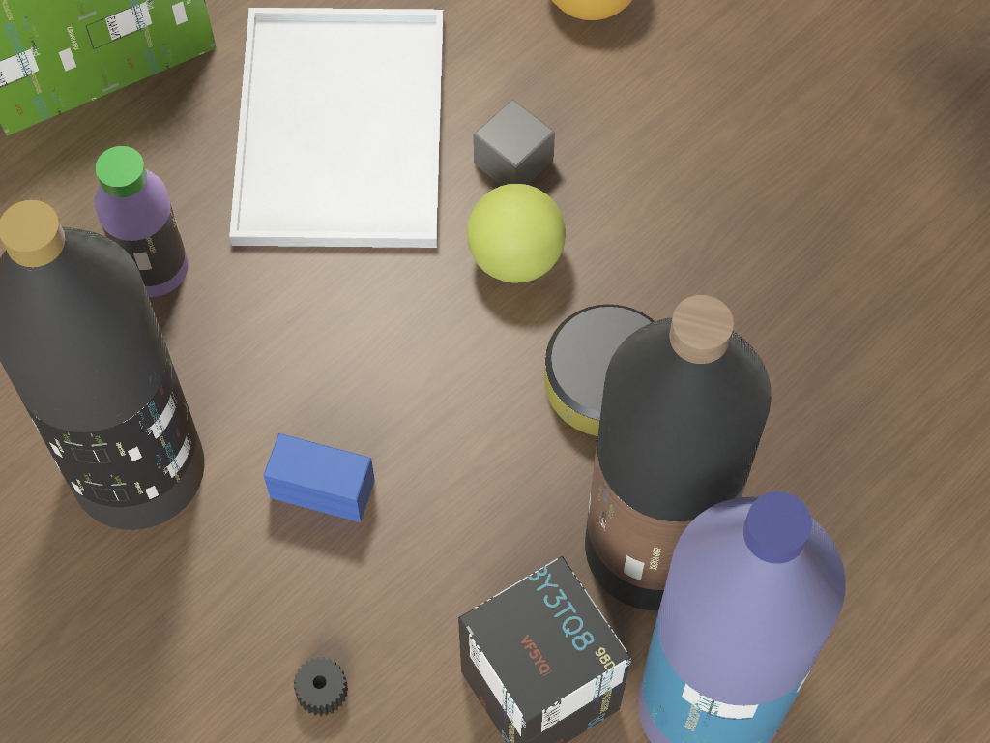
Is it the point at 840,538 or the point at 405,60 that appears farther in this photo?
the point at 405,60

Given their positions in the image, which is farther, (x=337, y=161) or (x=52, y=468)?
(x=337, y=161)

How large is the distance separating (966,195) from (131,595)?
2.078 feet

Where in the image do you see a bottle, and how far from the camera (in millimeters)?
(740,622), 890 millimeters

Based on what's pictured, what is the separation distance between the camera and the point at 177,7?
128.4 centimetres

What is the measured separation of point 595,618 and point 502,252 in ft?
0.921

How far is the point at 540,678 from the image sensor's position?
102.6cm

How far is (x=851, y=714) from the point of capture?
3.702 ft

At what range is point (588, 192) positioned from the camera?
50.84 inches

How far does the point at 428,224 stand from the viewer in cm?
127.6

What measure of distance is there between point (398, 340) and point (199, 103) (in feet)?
0.793

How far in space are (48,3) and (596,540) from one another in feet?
1.666

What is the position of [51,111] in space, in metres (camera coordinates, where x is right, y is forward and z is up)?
(-0.317, 1.312, 0.186)

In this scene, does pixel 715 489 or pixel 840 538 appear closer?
pixel 715 489

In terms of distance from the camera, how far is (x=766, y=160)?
1303 mm

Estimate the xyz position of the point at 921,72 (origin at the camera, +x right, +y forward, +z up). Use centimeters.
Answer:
(31.0, 133.6, 21.8)

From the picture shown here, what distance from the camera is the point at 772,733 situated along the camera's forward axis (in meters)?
1.070

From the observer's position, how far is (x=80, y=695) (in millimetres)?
1134
